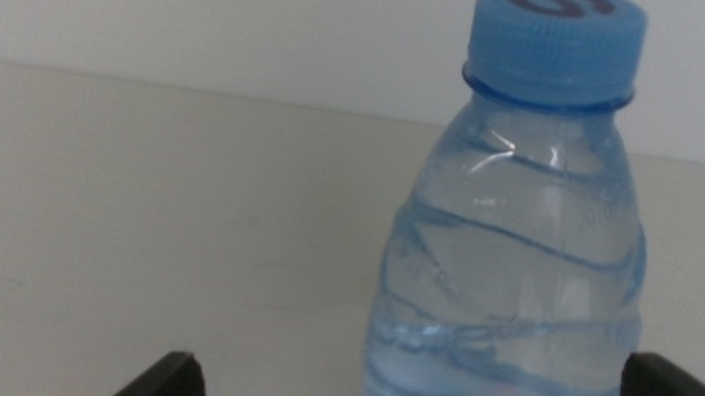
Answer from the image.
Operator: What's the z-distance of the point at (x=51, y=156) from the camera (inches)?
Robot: 16 in
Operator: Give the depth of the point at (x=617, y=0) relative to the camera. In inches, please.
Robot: 16 in
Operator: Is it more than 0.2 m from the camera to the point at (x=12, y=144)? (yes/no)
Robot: yes
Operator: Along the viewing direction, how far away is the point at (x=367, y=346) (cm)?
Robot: 28 cm
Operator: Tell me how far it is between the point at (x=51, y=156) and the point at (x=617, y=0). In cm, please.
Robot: 34 cm
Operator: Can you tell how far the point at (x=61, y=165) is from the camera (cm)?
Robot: 40 cm
